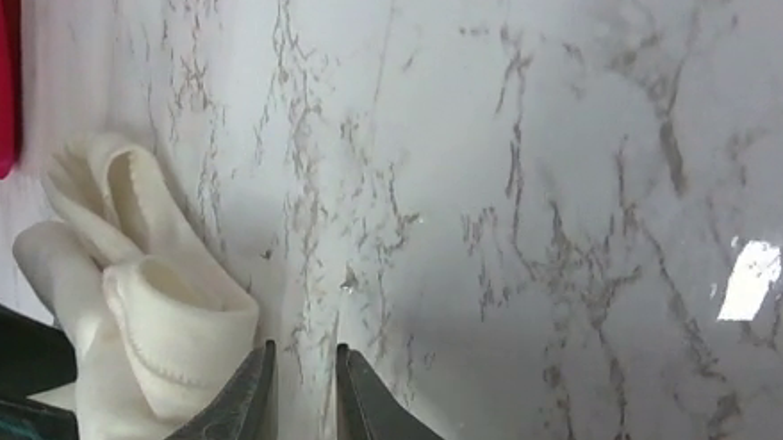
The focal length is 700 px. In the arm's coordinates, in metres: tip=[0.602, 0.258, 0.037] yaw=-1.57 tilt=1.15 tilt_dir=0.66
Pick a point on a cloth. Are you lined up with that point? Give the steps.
Cloth: at (157, 323)
Spot straight below the gripper: (376, 353)
Error right in the image ≈ -0.066 m
Error up in the image ≈ 0.002 m
Image right, in the arm's axes = (cos(yaw), sin(yaw)) = (cos(-1.57), sin(-1.57)) = (0.001, -1.000)
Image up, in the arm's axes = (-sin(yaw), cos(yaw)) = (1.000, 0.001)
Move = error right · image right + error up · image up = -0.066 · (0.001, -1.000) + 0.002 · (1.000, 0.001) = (0.002, 0.066) m
New position = tip + move = (0.602, 0.258) + (0.002, 0.066) = (0.604, 0.324) m
Length of the move = √(0.002² + 0.066²) = 0.066 m
Lined up (within 0.02 m)? 0.066 ≥ 0.02, so no
